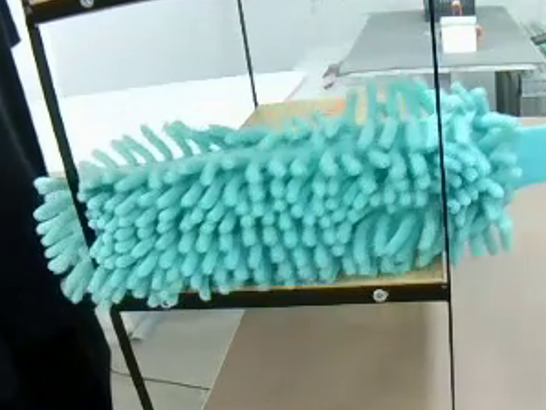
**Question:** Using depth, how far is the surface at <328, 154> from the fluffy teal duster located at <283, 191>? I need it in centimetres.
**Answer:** 3.0 centimetres.

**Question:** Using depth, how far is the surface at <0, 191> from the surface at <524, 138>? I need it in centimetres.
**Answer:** 50.9 centimetres.

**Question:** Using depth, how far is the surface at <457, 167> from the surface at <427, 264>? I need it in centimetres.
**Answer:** 6.0 centimetres.

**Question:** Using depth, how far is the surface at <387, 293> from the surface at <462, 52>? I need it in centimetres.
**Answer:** 173.8 centimetres.

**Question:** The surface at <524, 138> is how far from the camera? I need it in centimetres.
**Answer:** 34.4 centimetres.

